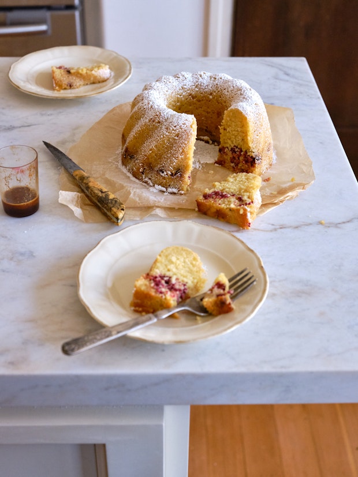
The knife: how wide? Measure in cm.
2 centimetres
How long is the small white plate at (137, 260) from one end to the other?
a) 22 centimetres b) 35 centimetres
a
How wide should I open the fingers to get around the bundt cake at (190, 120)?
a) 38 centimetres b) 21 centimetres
b
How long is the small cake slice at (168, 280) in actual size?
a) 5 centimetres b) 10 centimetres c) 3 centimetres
b
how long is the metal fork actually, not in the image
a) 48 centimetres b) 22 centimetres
b
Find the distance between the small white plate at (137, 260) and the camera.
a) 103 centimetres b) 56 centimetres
a
